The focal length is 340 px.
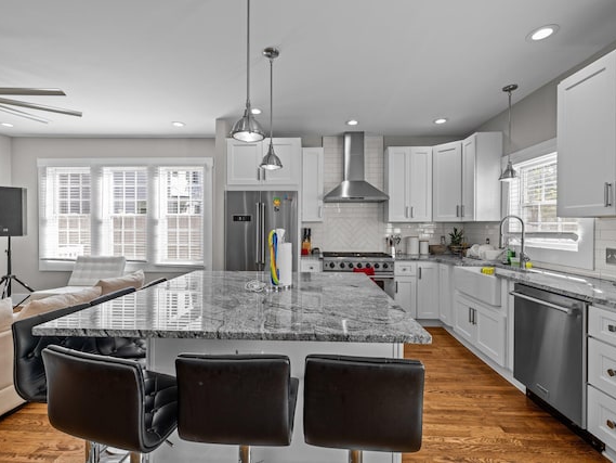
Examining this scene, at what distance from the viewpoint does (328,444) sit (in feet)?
3.42

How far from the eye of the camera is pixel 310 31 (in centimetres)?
235

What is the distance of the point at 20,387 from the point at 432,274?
405 centimetres

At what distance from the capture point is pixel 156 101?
372 cm

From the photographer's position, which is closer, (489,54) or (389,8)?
(389,8)

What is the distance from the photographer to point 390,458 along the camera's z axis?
60.1 inches

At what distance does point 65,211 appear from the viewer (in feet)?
17.2

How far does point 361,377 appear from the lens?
99cm

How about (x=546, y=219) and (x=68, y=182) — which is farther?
(x=68, y=182)

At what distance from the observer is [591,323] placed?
1.94 meters

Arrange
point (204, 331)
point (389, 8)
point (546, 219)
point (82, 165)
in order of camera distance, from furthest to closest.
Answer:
point (82, 165), point (546, 219), point (389, 8), point (204, 331)

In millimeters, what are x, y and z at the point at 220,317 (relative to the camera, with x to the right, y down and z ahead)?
(-358, 349, 1373)

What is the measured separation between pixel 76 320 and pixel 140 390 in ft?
1.69

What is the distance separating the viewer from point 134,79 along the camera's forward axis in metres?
3.17

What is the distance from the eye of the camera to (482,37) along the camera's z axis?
240 centimetres

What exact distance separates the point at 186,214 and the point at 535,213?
14.9 ft

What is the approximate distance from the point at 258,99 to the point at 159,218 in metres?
2.68

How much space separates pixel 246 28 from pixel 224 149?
217 centimetres

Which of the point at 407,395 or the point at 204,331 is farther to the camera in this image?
the point at 204,331

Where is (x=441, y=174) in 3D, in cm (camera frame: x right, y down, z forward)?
(178, -77, 450)

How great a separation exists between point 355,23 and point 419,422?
7.62ft

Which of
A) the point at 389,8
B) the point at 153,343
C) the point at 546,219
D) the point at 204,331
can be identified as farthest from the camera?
the point at 546,219

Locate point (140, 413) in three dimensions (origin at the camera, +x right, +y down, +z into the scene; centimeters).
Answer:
(-51, 55, 101)
